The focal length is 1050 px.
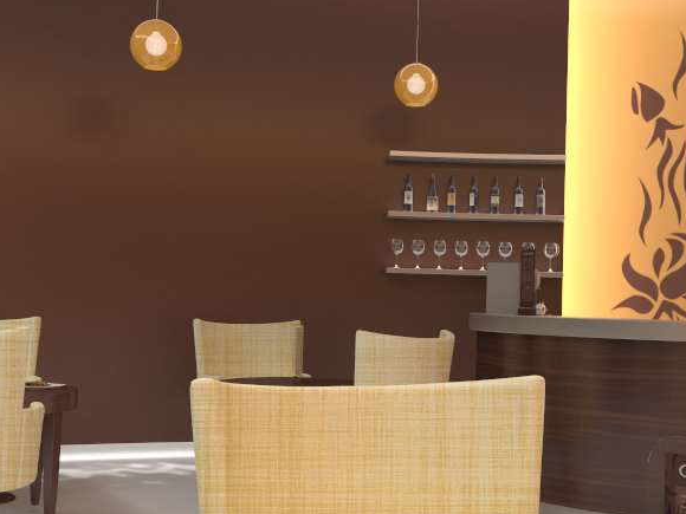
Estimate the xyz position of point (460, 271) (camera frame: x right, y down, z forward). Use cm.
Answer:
(87, 11, 773)

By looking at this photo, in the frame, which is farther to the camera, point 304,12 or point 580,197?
point 580,197

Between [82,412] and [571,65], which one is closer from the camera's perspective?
[82,412]

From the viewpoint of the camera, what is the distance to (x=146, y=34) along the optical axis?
6159 millimetres

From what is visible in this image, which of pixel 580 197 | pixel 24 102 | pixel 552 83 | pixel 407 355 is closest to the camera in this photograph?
pixel 407 355

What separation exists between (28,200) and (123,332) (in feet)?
3.68

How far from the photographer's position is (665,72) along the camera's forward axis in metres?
8.43

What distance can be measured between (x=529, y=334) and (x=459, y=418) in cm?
374

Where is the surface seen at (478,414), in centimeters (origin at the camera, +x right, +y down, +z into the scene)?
(28, 32, 212)

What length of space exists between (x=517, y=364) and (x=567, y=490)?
30.1 inches

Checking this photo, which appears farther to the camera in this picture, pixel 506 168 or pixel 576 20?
pixel 576 20

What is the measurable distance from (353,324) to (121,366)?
172cm

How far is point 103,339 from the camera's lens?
24.7 ft

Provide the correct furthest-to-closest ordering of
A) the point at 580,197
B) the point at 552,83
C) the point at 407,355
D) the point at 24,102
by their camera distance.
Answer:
the point at 580,197
the point at 552,83
the point at 24,102
the point at 407,355

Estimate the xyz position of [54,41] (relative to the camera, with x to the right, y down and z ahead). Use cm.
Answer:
(-199, -149, 748)

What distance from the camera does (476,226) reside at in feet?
26.2

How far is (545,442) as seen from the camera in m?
5.63

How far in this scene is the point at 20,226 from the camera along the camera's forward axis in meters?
7.36

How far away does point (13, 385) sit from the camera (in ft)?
14.1

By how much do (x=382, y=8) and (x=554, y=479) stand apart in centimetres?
406

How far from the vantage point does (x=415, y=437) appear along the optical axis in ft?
7.00

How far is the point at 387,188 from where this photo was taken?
8.01 meters

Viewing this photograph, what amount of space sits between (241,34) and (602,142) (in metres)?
3.06
